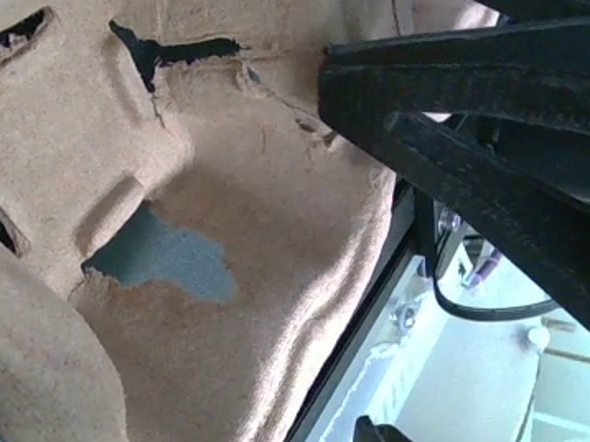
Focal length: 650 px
The carrier at x=99, y=213 — depth?
[a] 12.2 centimeters
[b] 5.7 centimeters
[a]
camera to the point at x=287, y=40 distance pls
[a] 12.4 centimeters
[b] 18.6 centimeters
[c] 8.2 centimeters
[a]
Find the distance between the point at x=373, y=394 and the camera.
[a] 50.6 centimeters
[b] 9.3 centimeters
[c] 28.8 centimeters
[d] 16.4 centimeters
[c]
What's the range from the camera to the point at x=152, y=42?
[a] 12.8 centimeters
[b] 36.0 centimeters
[c] 21.4 centimeters
[a]
For this image, determine the depth of the point at x=538, y=276.
[a] 25.4 centimeters
[b] 12.6 centimeters
[b]
The point at x=340, y=391 and the point at x=98, y=175: which of them is farther from the lens?
[a] the point at x=340, y=391
[b] the point at x=98, y=175
[a]
Roughly how far is the carrier at x=99, y=213 from the point at x=340, y=391 in the actual scene?
[a] 4.3 centimeters
[b] 8.3 centimeters
[c] 16.0 centimeters
[d] 30.7 centimeters
[c]
What's the camera's distance to the point at x=224, y=226?
[a] 6.2 centimeters
[b] 13.3 centimeters
[c] 28.7 centimeters
[d] 61.8 centimeters
[b]
